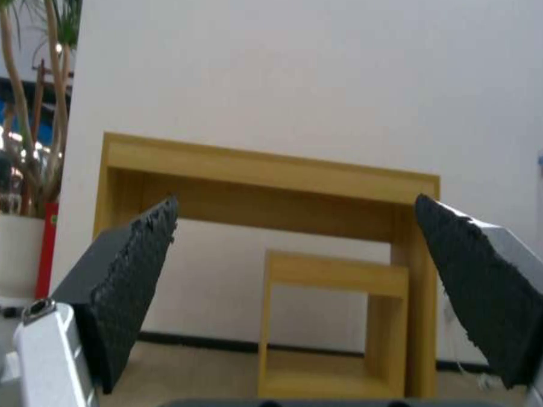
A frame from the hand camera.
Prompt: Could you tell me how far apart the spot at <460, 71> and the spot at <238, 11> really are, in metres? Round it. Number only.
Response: 1.4

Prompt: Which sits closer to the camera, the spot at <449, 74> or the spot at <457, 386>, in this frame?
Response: spot at <457, 386>

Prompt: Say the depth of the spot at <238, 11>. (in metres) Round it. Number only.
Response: 1.8

